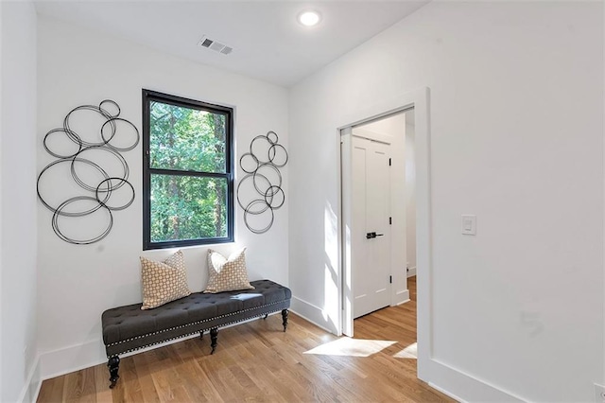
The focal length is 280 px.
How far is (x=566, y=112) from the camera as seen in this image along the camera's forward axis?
1.48 metres

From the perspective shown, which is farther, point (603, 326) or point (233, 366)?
point (233, 366)

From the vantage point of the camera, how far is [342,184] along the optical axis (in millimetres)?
2904

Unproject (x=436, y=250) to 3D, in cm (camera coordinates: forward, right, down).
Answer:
(204, 96, 35)

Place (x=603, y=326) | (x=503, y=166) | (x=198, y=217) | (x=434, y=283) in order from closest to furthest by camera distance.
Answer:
(x=603, y=326), (x=503, y=166), (x=434, y=283), (x=198, y=217)

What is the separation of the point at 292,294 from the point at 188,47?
2895mm

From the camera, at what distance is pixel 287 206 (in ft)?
11.8

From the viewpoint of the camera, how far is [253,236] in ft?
10.8

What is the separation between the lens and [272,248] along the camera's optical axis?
344 centimetres

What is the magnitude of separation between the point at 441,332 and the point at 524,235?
34.8 inches

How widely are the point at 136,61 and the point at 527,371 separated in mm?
3732

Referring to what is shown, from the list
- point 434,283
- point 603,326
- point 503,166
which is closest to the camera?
point 603,326

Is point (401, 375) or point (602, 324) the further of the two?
point (401, 375)

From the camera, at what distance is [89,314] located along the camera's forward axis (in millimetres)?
2328

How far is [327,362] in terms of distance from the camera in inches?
92.0

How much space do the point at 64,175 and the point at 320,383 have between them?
8.35ft

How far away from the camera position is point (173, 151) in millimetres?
2873

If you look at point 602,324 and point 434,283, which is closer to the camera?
point 602,324

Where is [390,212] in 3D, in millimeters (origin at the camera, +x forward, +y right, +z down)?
(3750, 1169, 144)

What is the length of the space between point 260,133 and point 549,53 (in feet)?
8.52

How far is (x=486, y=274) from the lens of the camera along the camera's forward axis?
5.89 feet

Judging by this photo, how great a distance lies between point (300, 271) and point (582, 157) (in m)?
2.66

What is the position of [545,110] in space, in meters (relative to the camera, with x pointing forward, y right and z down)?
(1.55, 1.33, -0.50)
